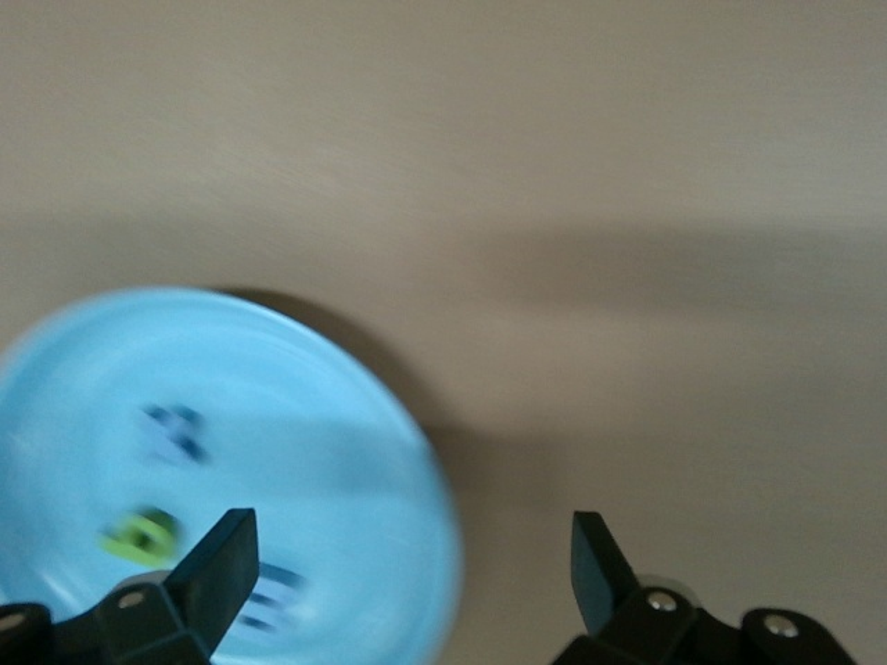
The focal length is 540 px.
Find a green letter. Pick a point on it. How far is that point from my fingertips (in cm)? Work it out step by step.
Where the fingertips would meet: pixel (414, 541), depth ≈ 16.4 cm
Green letter: pixel (140, 535), depth ≈ 23.2 cm
Ahead = object depth - fingertip depth = 23.2 - 16.4 = 6.8 cm
Right of the fingertips ≈ -12.4 cm
Down from the fingertips ≈ 2.4 cm
Total distance = sqrt(ahead^2 + right^2 + down^2) = sqrt(6.8^2 + (-12.4)^2 + 2.4^2) = 14.3 cm
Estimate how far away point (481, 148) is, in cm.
19.5
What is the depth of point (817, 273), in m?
0.194
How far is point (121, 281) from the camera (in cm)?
21.8
